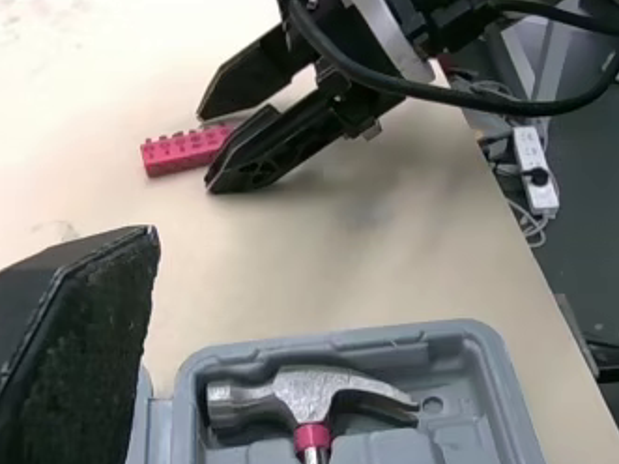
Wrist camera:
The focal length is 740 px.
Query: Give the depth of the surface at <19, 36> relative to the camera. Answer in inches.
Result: About 20.2 inches.
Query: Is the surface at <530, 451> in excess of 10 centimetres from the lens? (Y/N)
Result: Y.
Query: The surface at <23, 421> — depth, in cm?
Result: About 6.2 centimetres.
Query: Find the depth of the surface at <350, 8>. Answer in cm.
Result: About 31.3 centimetres.
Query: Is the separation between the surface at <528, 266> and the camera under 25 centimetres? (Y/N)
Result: N.
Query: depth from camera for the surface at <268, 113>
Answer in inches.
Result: About 14.1 inches.
